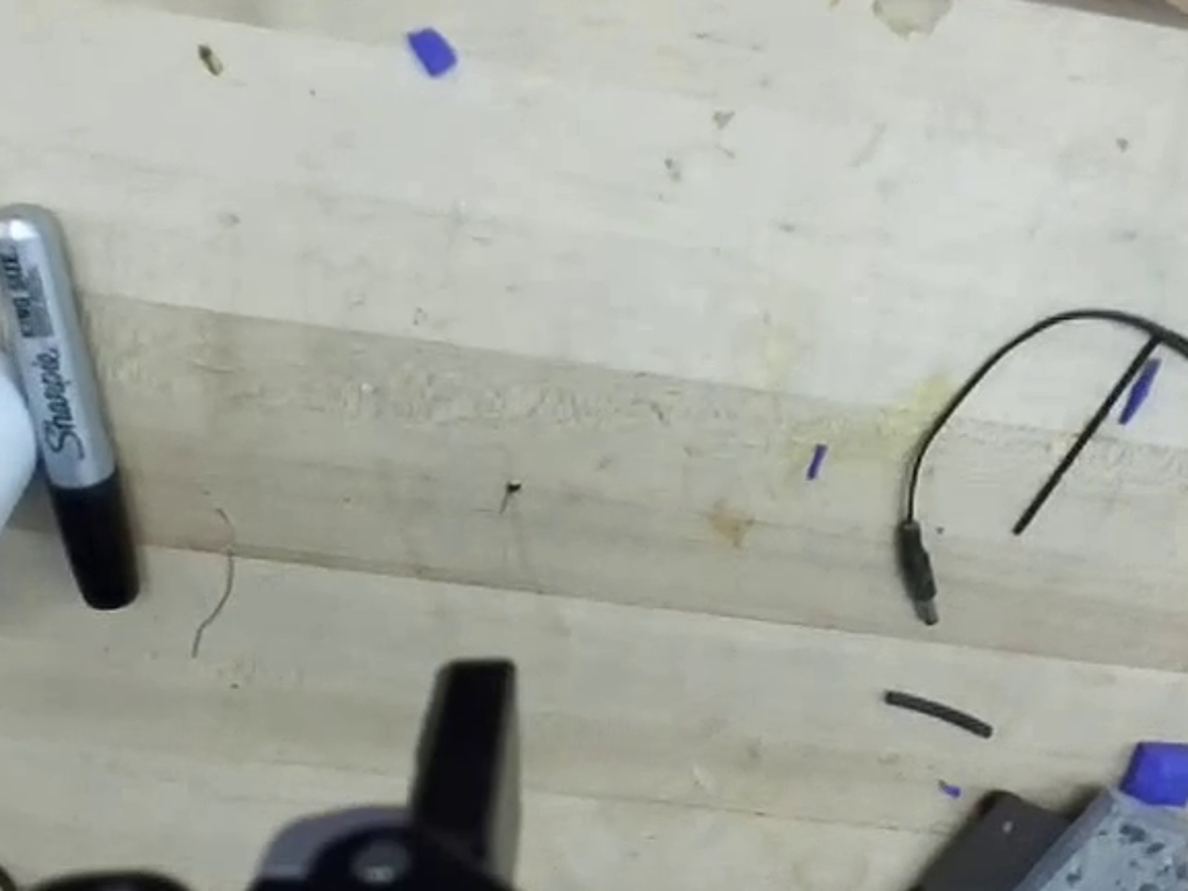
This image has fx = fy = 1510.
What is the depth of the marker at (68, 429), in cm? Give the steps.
Real size ≈ 13.9 cm
Edge pixels: (14, 206), (112, 606)
Size in the image = √((112 - 14)² + (606 - 206)²) = 412 px
Distance = focal length · real size / size in the image = 1510 · 13.9 / 412 = 50.9 cm
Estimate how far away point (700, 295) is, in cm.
49.5
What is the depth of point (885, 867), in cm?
62.7
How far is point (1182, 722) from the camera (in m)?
0.60
